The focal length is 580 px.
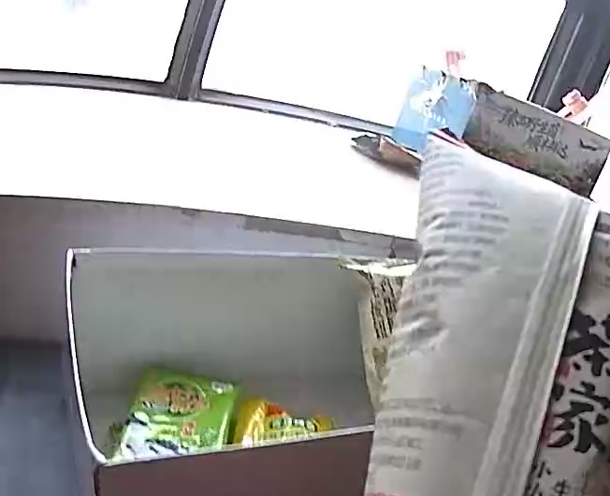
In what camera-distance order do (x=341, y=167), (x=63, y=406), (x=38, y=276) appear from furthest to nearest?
(x=341, y=167) > (x=38, y=276) > (x=63, y=406)

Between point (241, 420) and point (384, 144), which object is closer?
point (241, 420)

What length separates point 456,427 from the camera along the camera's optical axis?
7.6 centimetres

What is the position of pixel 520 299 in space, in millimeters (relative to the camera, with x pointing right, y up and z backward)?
(31, -7, -79)

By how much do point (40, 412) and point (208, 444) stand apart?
147 mm

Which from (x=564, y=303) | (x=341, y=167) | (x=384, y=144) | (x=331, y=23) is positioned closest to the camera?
(x=564, y=303)

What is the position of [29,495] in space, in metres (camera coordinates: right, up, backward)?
(-0.188, -0.142, -0.319)

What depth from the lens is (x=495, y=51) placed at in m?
1.097

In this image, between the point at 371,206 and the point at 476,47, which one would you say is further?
the point at 476,47

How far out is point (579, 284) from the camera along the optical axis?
2.99 inches

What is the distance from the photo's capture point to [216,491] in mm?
241

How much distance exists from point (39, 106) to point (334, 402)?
1.892 feet

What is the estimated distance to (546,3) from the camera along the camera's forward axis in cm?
106.6

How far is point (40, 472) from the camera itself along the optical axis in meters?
0.340

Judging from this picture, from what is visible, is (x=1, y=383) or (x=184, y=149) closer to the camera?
(x=1, y=383)

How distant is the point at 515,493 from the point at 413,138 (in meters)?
0.946

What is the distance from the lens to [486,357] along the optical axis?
0.078 meters

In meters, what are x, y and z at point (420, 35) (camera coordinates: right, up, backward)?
(0.198, 0.419, -1.052)

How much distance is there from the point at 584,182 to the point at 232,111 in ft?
2.027

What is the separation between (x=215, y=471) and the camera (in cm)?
23.6

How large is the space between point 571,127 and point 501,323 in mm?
919

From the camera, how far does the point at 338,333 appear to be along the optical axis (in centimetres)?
49.1

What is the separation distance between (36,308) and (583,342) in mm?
479
